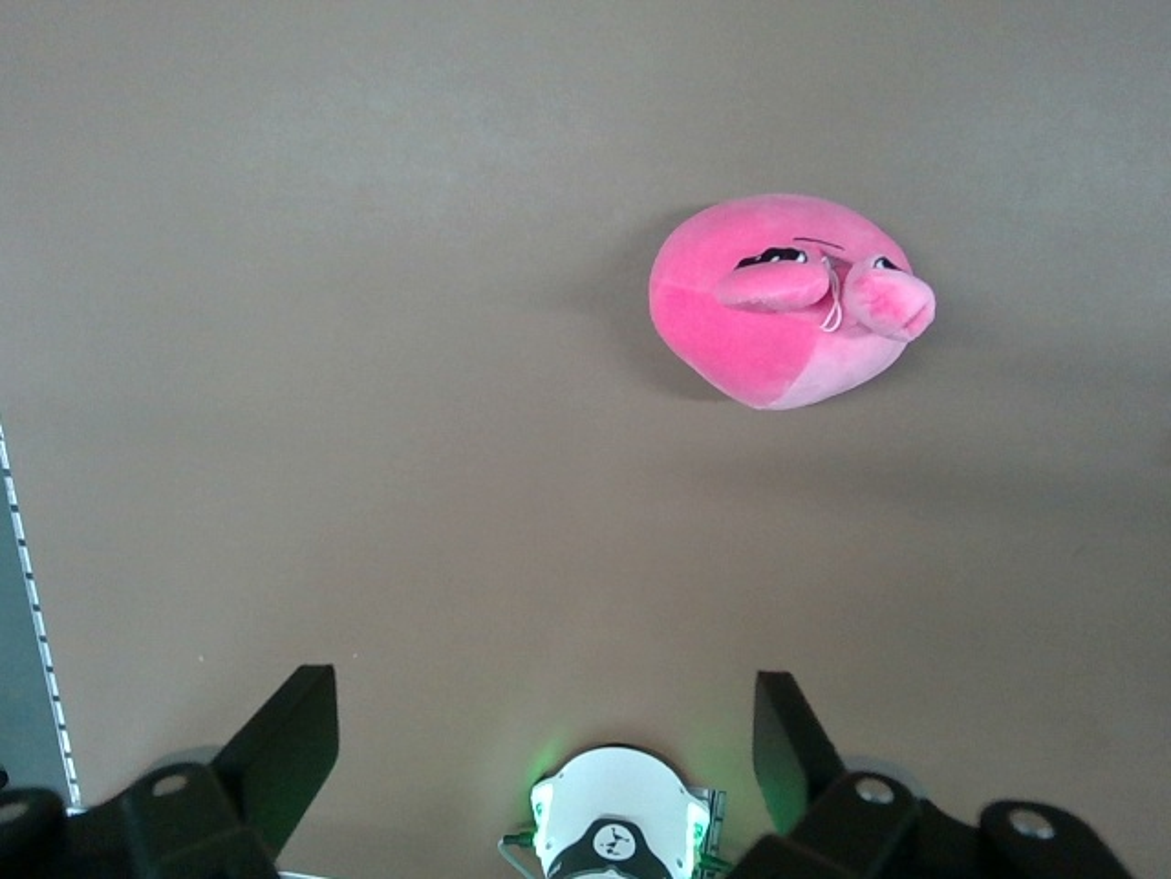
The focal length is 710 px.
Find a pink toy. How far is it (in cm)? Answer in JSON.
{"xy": [782, 293], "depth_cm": 38.2}
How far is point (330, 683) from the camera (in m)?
0.149
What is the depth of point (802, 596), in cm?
63.1
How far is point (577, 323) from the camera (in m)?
0.587
